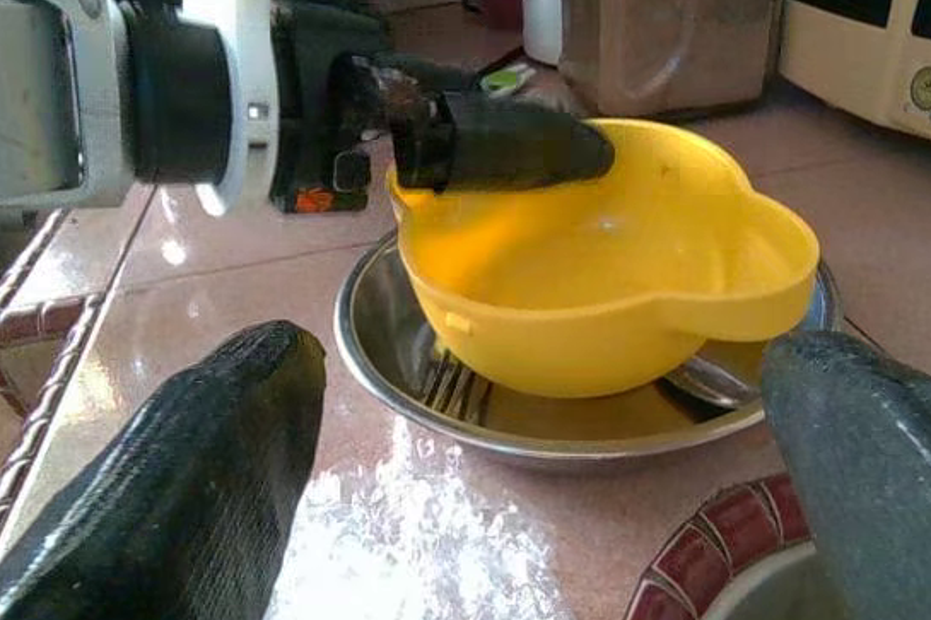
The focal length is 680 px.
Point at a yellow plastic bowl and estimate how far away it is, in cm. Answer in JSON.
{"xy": [571, 289], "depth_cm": 24.0}
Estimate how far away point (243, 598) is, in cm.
6.9
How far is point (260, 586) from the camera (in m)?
0.074
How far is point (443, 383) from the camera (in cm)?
23.4
